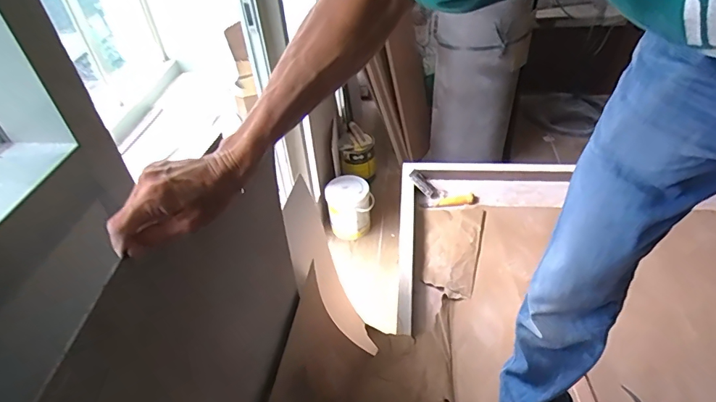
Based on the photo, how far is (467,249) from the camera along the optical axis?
1253 millimetres

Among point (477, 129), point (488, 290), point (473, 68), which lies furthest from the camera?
point (477, 129)

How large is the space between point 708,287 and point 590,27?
4.649ft

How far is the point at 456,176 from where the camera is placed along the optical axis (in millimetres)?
1471

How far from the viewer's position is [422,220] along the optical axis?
4.399 ft

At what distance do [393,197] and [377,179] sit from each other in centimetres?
11.8

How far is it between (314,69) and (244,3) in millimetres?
821

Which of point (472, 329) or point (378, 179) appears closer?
point (472, 329)

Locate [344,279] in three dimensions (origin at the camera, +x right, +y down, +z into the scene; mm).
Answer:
(-51, 295, 1650)

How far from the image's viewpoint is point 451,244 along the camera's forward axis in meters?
1.271

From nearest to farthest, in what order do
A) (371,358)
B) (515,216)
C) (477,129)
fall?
(371,358)
(515,216)
(477,129)

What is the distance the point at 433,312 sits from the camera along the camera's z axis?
111.1 cm

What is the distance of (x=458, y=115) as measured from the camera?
1796 mm

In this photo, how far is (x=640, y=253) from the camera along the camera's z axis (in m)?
0.547

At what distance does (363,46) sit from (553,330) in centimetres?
49.2

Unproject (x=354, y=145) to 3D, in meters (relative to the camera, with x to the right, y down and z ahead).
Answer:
(-0.018, -0.246, 1.938)

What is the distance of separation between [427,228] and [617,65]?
1.640 m

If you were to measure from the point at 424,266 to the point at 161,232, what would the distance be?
895 mm

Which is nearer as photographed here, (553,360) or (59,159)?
(59,159)

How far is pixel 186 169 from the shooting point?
0.415 metres

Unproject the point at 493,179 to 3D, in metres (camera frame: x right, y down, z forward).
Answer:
(0.444, -0.071, 1.452)

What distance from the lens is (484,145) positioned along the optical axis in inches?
76.33
